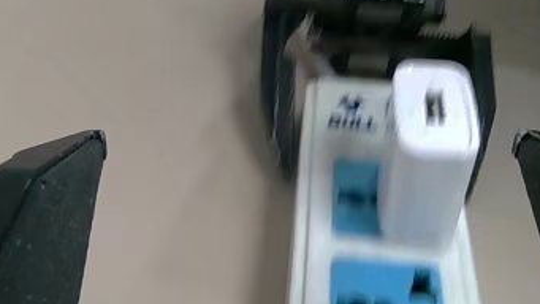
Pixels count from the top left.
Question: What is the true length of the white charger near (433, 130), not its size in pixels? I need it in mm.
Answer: Roughly 57 mm

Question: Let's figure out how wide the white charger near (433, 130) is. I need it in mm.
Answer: Roughly 24 mm

